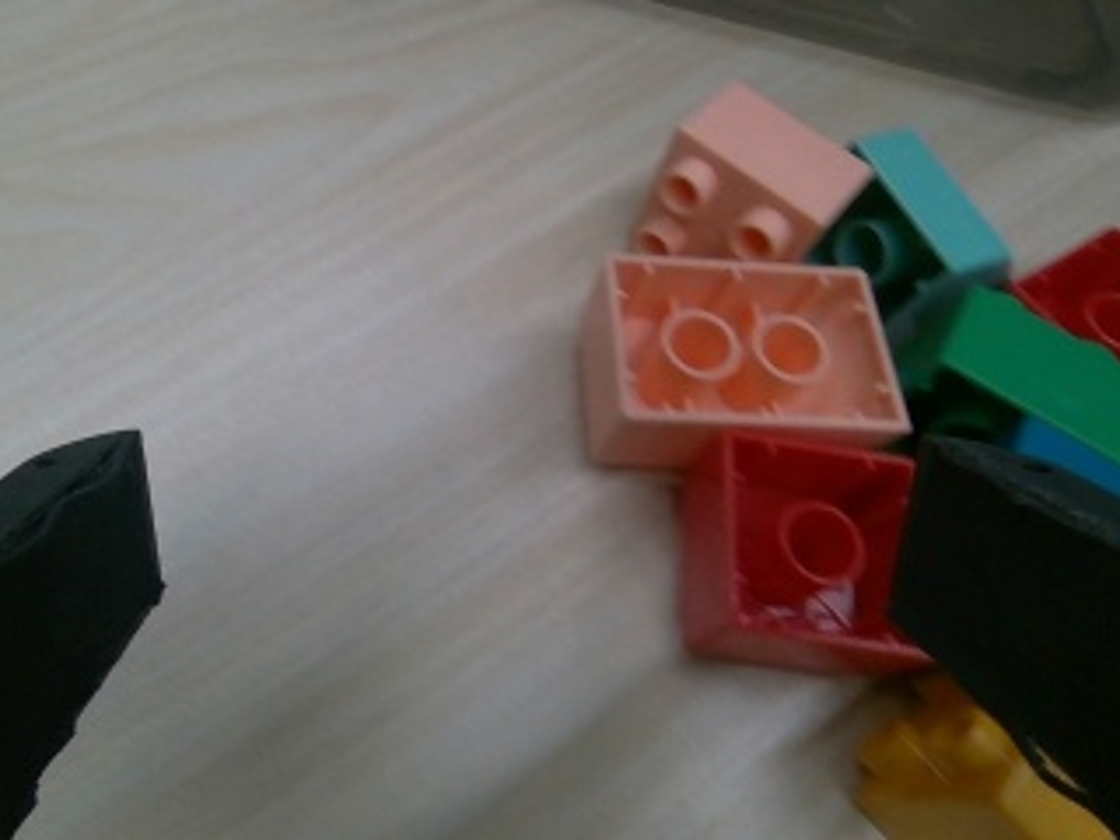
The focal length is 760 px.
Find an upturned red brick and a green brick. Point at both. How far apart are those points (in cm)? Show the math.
Upturned red brick: at (789, 558), depth: about 11.3 cm
Green brick: at (1072, 383), depth: about 12.1 cm
Offset across the image: about 5.6 cm
Depth offset = 12.1 - 11.3 = 0.8 cm
Total distance = sqrt(offset across the image^2 + depth offset^2) = sqrt(5.6^2 + 0.8^2) = 5.7 cm
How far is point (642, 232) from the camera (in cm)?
15.4
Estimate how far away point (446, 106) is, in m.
0.178
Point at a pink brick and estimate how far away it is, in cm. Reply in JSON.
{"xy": [750, 173], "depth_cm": 13.4}
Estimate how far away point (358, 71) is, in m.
0.180
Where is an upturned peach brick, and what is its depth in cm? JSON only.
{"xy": [736, 351], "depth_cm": 12.8}
